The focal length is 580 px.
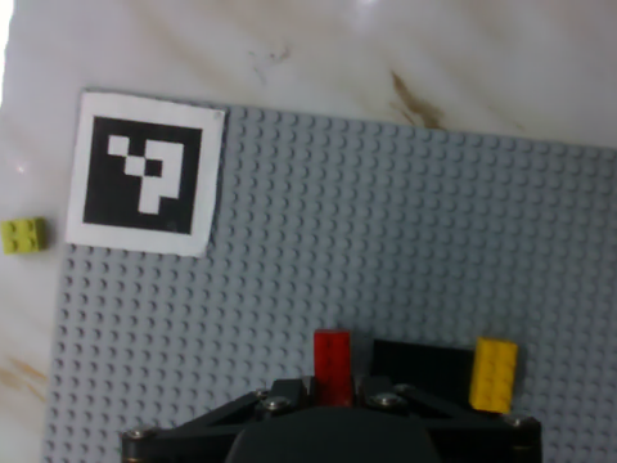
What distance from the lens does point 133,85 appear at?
0.913 ft

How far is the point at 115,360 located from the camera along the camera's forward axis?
0.283 m

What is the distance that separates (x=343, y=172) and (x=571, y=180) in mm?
108

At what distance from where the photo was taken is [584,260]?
27.2 cm

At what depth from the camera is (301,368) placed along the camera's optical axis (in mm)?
279

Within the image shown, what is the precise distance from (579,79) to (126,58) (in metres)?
0.214

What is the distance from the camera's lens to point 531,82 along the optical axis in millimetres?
271

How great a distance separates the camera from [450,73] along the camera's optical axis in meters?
0.272

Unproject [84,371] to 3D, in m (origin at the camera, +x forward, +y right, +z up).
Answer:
(0.284, -0.106, -0.066)

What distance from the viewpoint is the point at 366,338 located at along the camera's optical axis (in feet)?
0.911

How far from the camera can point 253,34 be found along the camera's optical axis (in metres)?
0.275

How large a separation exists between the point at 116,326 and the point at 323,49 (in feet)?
0.537

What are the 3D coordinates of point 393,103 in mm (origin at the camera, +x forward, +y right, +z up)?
(274, 41, 61)

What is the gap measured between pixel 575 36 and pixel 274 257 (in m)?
0.177

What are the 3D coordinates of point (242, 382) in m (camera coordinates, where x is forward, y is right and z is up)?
(0.278, -0.031, -0.071)

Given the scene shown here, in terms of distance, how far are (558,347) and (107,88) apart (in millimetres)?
247

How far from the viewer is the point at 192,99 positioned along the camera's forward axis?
0.277m

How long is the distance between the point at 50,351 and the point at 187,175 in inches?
4.16
